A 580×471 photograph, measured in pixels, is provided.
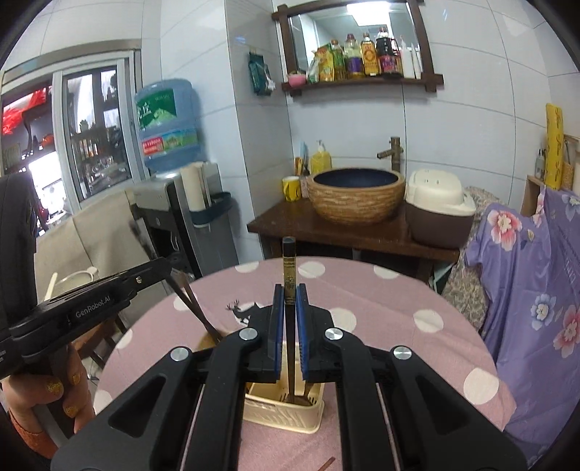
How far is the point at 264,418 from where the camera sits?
219 millimetres

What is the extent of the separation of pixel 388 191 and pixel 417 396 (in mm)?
711

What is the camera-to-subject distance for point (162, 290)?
108.0 cm

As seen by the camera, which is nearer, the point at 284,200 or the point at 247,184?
the point at 247,184

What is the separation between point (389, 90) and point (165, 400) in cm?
113.5

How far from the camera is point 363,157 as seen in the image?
1003 millimetres

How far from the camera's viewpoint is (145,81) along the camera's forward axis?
76.4 cm

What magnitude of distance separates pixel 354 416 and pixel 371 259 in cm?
79.1

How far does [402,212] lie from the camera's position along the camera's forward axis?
0.81 metres

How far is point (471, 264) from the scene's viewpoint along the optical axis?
0.50 meters

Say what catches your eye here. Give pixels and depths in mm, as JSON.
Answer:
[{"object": "basket", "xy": [283, 409], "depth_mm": 164}, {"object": "woven basin", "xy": [357, 194], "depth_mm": 670}]

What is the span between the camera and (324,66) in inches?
30.97

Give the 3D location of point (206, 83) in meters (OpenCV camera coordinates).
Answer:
(-0.353, -0.647, 0.746)

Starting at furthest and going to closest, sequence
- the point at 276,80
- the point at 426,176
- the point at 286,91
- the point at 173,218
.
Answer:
the point at 286,91 > the point at 276,80 > the point at 173,218 > the point at 426,176

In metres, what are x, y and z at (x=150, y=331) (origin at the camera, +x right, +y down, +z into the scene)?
(-0.328, 0.231, 0.417)

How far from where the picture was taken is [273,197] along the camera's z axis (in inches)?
41.95

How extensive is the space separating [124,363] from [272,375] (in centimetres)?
49.9

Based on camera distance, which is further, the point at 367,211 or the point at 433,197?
the point at 367,211
